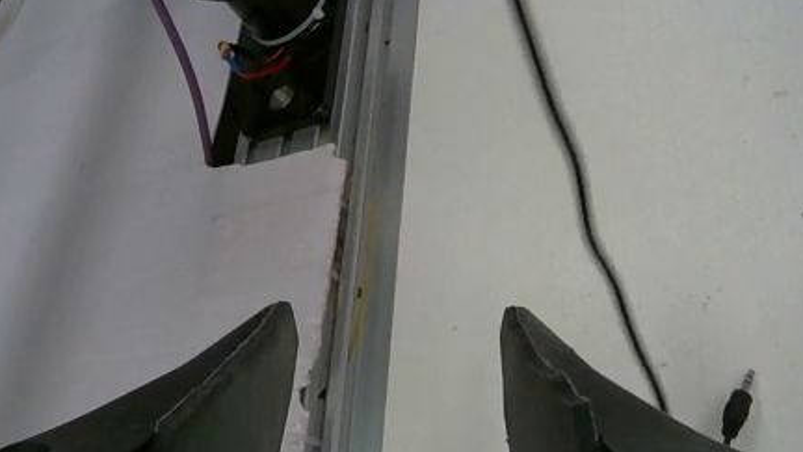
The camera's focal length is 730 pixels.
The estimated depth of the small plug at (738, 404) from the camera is 28.4 centimeters.
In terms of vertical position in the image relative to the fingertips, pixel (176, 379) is further down.
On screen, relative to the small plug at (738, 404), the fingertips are higher.
